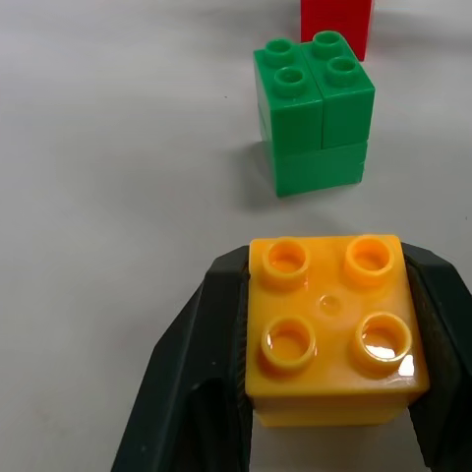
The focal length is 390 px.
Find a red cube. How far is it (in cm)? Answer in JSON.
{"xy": [335, 18], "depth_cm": 16.3}
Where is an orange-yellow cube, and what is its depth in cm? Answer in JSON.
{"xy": [328, 329], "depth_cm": 7.2}
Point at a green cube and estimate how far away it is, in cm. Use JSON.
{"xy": [314, 112], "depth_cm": 11.0}
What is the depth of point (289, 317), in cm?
7.0
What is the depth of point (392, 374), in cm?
6.7
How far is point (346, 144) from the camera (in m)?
0.121
